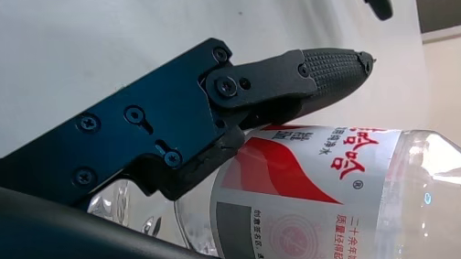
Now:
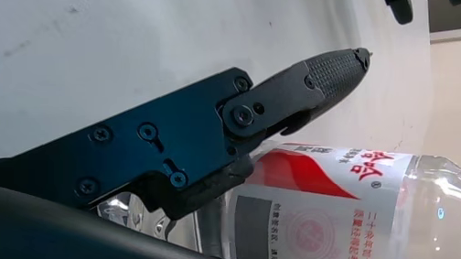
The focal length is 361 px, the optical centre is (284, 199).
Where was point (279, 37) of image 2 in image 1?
[250, 30]
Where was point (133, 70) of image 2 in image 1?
[84, 54]
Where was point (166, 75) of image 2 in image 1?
[122, 62]
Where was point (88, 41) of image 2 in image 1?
[31, 23]
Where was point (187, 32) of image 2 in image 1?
[144, 20]
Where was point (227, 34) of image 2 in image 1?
[190, 24]
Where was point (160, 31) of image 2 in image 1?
[114, 18]
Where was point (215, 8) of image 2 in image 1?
out of view
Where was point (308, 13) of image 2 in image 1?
[281, 7]
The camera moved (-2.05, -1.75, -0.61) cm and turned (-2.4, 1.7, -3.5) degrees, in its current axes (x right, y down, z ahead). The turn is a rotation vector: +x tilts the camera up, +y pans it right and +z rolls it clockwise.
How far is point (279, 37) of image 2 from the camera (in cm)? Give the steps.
Match in image 1: (250, 30)
Lens distortion: small
Corrected for the turn = (250, 30) rotated by (2.4, -1.7, 3.5) degrees = (249, 9)
Disparity in x = 249 - 279 = -30 px
Pixels from centre = 249 - 284 = -35 px
Depth = (focal length * move right - pixels from centre * move ahead) / disparity = (361 * (-2.05) - (-35) * (-0.61)) / (-30) = (-740.05 - 21.35) / (-30) = -761.4 / (-30) = 25.4 cm
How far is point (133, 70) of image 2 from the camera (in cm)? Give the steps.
Match in image 1: (84, 54)
Lens distortion: small
Corrected for the turn = (84, 54) rotated by (2.4, -1.7, 3.5) degrees = (76, 21)
Disparity in x = 76 - 133 = -57 px
Pixels from centre = 76 - 284 = -208 px
Depth = (focal length * move right - pixels from centre * move ahead) / disparity = (361 * (-2.05) - (-208) * (-0.61)) / (-57) = (-740.05 - 126.88) / (-57) = -866.93 / (-57) = 15.2 cm
